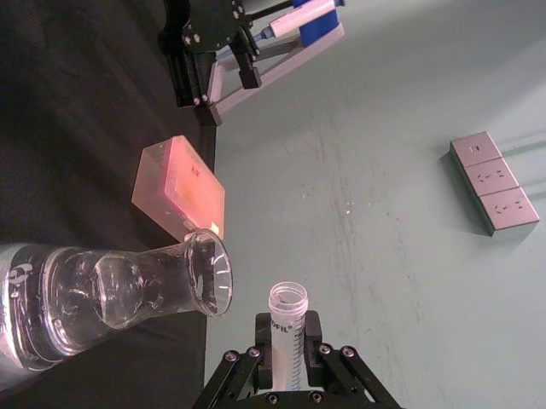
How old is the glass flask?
The photo can't show how old the flask is.
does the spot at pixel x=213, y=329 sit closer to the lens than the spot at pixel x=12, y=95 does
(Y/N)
N
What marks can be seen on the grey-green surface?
Dark streaks and small specks
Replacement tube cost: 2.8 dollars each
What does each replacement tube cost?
2.8 dollars
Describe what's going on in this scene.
A black gripper holds a small clear plastic tube above a grey-green surface. A large clear glass flask and a pinkish box are on the left, and a pinkish block of power outlets is on the right. Part of some black equipment shows at the top.
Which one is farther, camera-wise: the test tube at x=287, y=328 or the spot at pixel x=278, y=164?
the spot at pixel x=278, y=164
